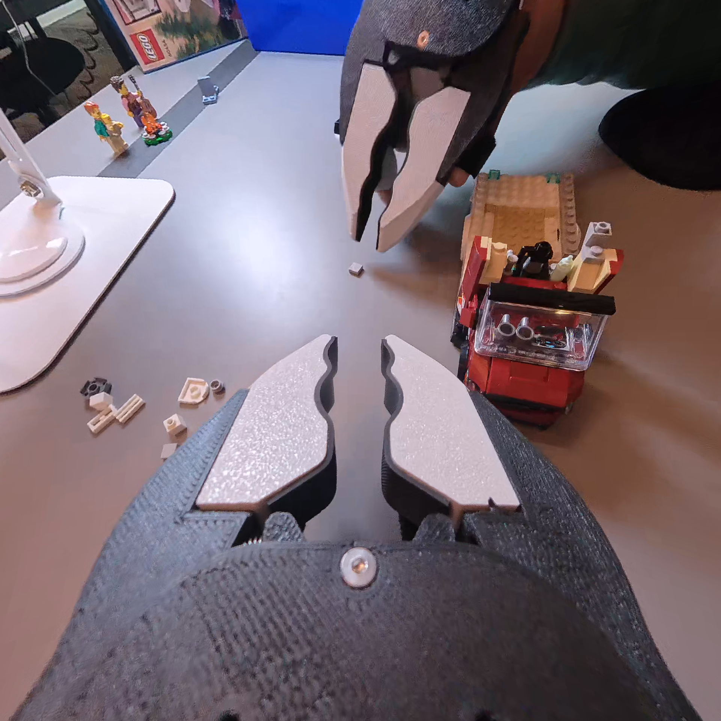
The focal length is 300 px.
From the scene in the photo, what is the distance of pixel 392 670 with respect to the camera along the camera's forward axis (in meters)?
0.040

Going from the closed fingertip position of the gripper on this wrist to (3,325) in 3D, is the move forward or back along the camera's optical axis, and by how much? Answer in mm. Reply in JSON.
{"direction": "forward", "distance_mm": 79}

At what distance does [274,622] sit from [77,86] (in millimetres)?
2441

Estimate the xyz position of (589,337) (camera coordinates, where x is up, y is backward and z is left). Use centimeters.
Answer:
(1.0, -13.1, -9.9)

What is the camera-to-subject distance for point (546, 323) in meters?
0.139

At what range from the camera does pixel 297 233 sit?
251 millimetres

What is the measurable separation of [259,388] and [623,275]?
24.4 centimetres

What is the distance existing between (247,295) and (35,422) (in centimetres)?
15.0

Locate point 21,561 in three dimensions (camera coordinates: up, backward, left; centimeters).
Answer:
(-10.0, -15.1, 16.9)

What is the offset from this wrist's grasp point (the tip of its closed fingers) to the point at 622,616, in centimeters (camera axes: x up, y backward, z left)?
(-5.0, 9.6, -4.2)

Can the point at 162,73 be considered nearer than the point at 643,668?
No

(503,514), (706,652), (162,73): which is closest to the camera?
(503,514)

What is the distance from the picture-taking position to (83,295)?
231 mm

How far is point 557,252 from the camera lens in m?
0.191

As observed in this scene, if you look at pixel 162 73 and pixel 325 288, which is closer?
pixel 325 288

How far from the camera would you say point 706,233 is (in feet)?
0.701

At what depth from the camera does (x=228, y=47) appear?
459 millimetres

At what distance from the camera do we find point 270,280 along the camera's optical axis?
0.227 meters

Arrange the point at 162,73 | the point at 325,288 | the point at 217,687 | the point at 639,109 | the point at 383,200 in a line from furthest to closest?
the point at 162,73 > the point at 639,109 > the point at 383,200 > the point at 325,288 > the point at 217,687

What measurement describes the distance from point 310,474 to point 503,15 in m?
0.209

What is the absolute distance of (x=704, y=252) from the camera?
20.6 centimetres

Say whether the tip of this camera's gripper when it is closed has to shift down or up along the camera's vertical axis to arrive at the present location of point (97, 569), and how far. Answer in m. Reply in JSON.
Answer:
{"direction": "down", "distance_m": 0.045}

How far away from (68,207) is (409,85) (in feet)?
1.065

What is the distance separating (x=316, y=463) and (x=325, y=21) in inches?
21.81

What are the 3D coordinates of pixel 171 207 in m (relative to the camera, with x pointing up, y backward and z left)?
(0.142, -0.280, 0.175)

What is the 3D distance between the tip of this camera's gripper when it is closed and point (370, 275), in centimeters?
9.5

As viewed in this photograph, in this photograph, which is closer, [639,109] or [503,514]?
[503,514]
